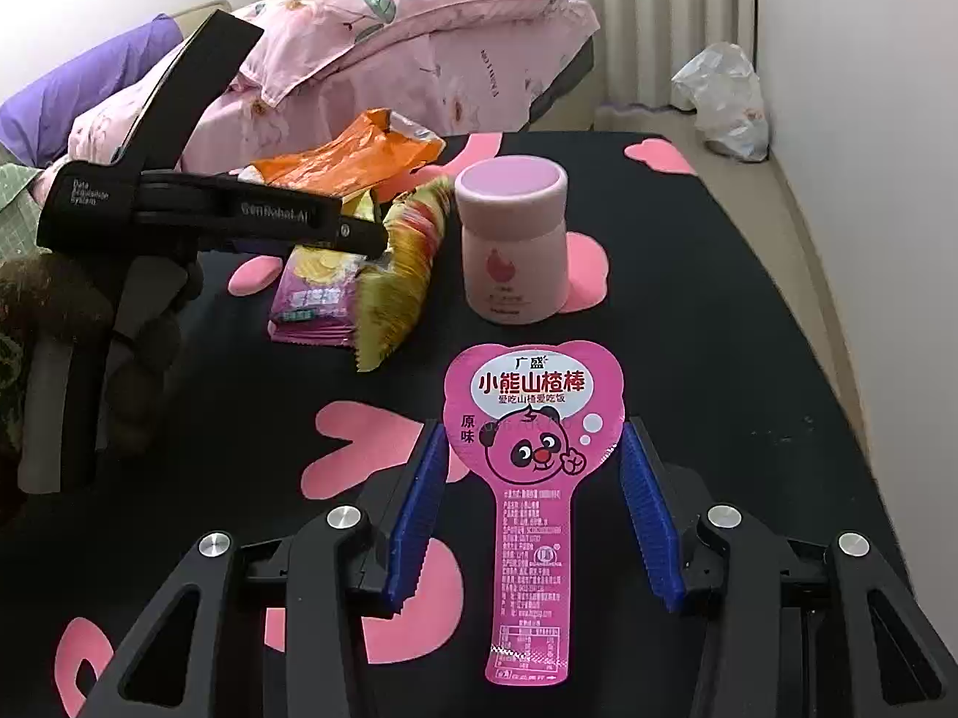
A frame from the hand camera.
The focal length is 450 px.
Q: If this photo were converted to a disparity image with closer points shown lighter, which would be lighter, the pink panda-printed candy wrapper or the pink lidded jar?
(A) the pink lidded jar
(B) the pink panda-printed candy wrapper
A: (B)
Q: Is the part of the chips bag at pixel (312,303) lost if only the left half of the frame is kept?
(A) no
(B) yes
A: (A)
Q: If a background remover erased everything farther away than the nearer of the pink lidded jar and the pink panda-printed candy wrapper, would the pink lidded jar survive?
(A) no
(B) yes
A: (A)
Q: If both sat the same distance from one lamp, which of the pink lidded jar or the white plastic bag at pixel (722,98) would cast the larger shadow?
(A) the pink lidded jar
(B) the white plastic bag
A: (B)
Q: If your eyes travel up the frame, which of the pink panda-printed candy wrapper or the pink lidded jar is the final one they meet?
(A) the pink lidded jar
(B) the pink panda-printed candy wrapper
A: (A)
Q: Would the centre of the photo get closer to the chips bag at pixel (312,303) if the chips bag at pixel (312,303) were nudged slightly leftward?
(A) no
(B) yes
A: (A)
